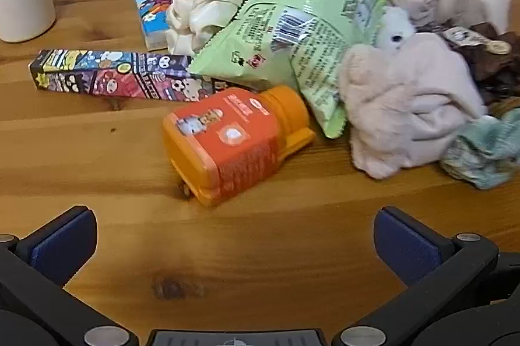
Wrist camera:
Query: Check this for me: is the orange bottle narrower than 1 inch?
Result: no
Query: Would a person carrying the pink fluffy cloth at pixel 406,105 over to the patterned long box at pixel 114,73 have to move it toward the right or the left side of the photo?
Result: left
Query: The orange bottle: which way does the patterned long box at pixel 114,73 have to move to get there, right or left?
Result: right
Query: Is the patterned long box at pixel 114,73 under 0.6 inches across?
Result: no
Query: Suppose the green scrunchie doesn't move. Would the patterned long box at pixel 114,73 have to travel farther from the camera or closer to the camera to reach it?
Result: closer
